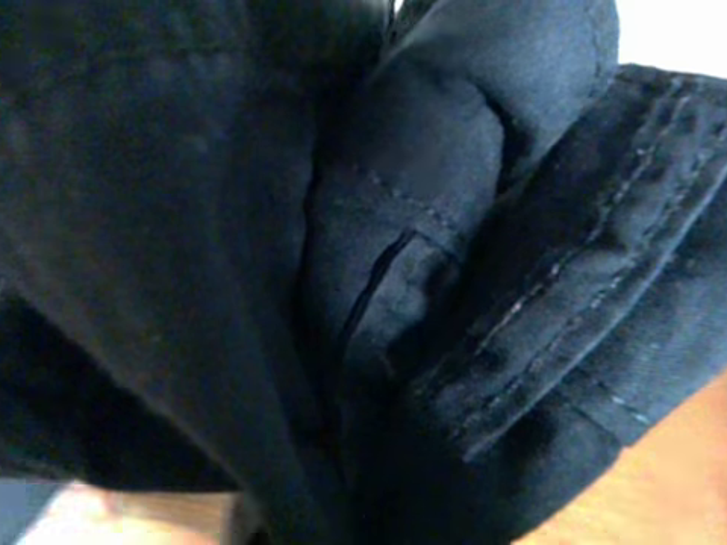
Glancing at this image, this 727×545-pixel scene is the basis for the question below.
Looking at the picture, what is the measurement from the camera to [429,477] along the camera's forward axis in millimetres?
75

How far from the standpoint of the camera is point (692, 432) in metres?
0.445

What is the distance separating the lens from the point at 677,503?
0.412 meters

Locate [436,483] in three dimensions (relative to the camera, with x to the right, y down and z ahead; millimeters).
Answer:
(11, 32, 74)

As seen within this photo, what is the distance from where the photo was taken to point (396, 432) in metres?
0.078

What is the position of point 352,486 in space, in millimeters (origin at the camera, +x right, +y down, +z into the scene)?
(-2, 33, 75)

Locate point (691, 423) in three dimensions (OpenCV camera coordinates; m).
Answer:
(0.305, 0.140, 0.448)

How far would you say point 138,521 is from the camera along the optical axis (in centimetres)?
26.8

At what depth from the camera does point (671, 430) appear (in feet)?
1.430

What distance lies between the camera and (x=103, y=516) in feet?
0.844

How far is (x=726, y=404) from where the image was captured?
475 millimetres

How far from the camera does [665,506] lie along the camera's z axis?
406 millimetres
